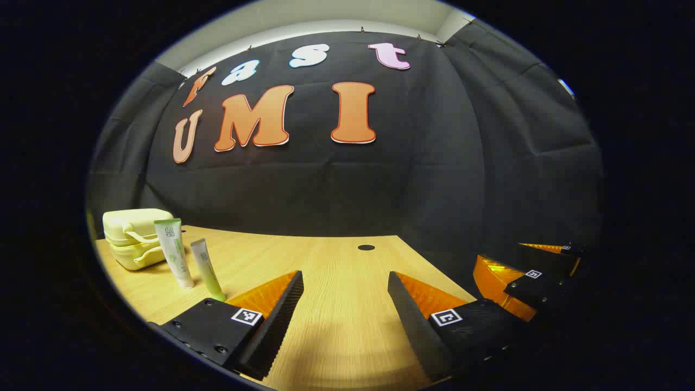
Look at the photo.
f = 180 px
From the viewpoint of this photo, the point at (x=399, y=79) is 57 cm away.
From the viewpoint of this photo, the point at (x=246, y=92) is 54 cm away.
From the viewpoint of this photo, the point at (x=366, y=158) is 59 cm away.
